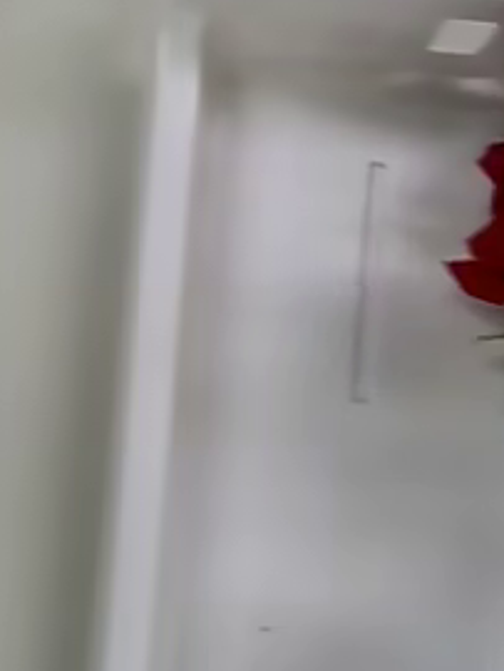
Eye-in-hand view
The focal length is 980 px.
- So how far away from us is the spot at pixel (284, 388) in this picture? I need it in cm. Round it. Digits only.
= 31
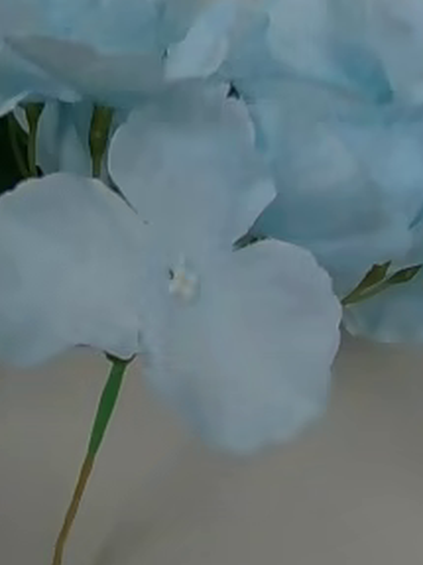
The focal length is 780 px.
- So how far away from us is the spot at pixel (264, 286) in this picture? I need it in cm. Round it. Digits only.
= 12
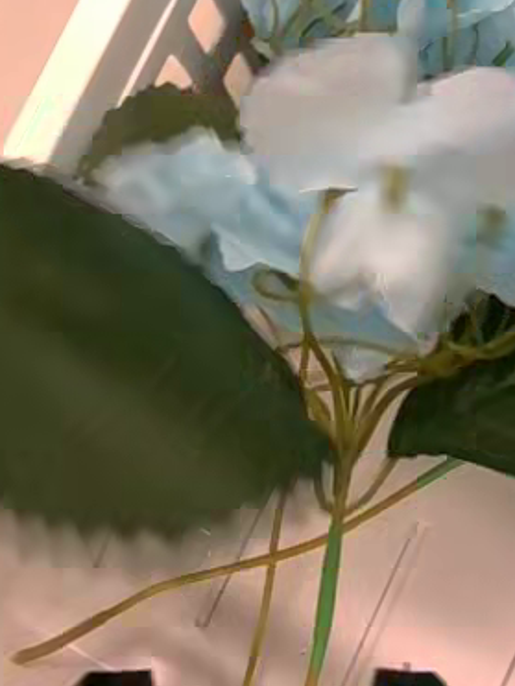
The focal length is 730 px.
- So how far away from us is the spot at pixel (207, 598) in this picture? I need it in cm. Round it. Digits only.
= 28
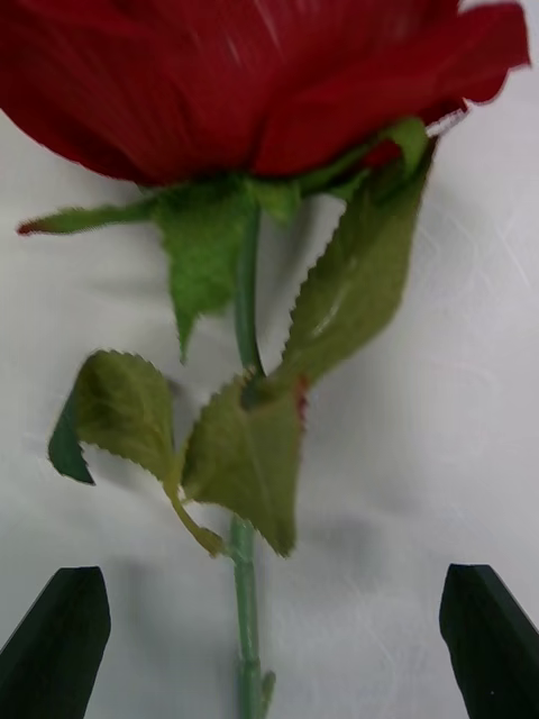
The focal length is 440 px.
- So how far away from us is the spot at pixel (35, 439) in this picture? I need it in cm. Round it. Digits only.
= 11
